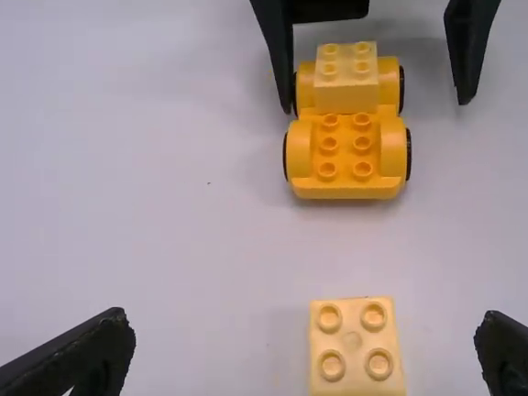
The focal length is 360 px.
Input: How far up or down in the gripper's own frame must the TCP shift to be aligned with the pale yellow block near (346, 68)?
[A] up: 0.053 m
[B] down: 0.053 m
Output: [A]
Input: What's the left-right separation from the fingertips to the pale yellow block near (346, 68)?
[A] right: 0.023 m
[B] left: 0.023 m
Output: [A]
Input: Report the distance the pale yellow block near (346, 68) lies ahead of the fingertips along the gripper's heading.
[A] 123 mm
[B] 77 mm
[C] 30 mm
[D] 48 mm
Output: [A]
